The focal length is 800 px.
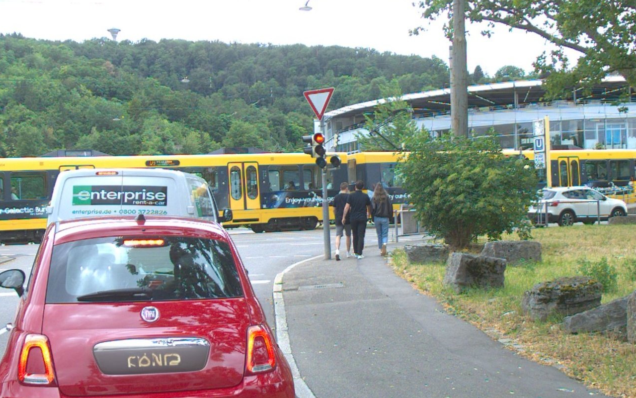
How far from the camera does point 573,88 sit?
24.4m

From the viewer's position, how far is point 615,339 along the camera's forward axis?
26.3ft

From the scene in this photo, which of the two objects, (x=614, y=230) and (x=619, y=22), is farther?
(x=614, y=230)

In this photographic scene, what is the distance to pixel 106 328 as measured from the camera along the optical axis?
4.00m

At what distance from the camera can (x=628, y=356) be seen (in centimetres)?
709

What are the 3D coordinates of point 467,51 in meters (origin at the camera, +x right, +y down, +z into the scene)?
(3.84, -3.62, 21.08)

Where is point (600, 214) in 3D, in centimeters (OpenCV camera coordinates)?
(1072, 58, 3121)

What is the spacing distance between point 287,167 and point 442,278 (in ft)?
86.1

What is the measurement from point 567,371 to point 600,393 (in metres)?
0.81

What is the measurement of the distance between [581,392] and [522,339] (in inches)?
87.4

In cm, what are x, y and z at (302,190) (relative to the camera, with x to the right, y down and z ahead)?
(-72, -37, 3670)

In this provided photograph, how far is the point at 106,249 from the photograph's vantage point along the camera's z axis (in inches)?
163

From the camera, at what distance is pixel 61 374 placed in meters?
3.84

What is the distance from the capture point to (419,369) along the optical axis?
720 cm

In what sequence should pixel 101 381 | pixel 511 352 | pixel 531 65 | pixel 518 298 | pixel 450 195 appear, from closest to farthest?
pixel 101 381, pixel 511 352, pixel 518 298, pixel 450 195, pixel 531 65

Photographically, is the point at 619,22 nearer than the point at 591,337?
Yes

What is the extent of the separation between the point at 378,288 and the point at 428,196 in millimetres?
6096

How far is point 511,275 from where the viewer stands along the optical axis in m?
13.3

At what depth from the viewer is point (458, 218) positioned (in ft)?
59.4

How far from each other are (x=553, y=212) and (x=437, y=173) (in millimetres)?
15154

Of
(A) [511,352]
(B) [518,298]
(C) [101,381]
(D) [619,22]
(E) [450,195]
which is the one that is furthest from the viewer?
(E) [450,195]

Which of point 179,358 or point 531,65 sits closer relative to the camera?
point 179,358

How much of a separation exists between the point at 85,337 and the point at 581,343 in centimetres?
537
